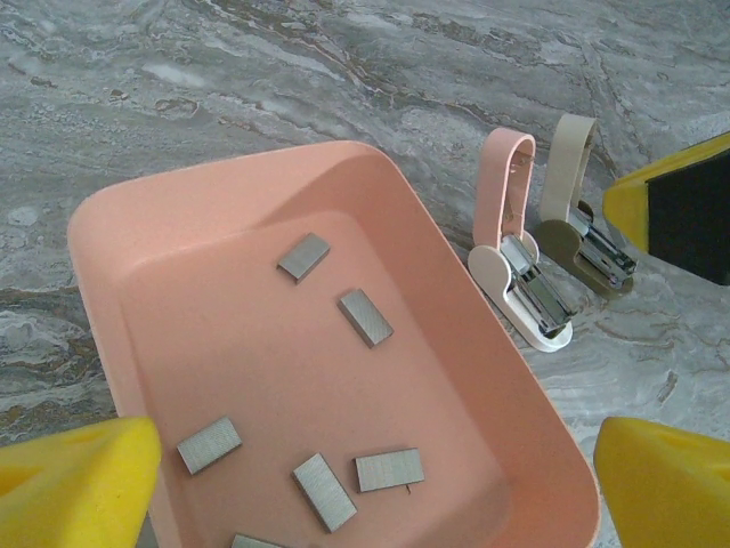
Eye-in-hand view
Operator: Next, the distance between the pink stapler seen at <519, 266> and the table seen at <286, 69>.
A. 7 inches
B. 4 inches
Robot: A
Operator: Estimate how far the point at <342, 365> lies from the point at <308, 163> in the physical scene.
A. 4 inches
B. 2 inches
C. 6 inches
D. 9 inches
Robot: A
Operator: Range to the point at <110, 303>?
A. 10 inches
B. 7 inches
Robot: B
